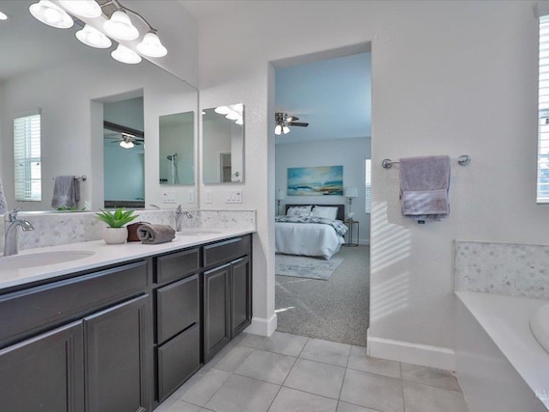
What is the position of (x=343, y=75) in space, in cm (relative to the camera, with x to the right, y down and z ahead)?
(84, -159, 338)

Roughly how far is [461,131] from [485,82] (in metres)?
0.32

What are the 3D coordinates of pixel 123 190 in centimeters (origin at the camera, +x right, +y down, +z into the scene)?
(-106, -11, 190)

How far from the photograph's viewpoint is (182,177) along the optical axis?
2415mm

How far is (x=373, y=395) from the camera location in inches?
61.1

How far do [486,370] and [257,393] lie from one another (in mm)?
1145

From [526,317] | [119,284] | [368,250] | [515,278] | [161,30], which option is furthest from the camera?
[368,250]

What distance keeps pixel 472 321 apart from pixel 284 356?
3.83ft

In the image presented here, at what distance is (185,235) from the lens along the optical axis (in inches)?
75.1

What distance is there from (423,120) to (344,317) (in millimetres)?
1780

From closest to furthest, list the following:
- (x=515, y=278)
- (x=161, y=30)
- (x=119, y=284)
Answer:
(x=119, y=284)
(x=515, y=278)
(x=161, y=30)

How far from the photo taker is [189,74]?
7.79 feet

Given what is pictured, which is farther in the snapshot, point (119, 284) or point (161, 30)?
point (161, 30)

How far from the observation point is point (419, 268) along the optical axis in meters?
1.87

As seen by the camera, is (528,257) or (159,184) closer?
(528,257)

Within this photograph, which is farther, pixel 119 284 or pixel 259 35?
pixel 259 35

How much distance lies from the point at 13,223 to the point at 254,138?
160 centimetres

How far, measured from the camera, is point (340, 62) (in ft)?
9.95

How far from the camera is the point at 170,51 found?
219 centimetres

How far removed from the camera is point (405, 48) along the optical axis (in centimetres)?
187

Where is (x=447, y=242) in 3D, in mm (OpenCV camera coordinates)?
(1126, 239, 1821)

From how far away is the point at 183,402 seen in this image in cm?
145

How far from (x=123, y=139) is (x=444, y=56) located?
222 cm
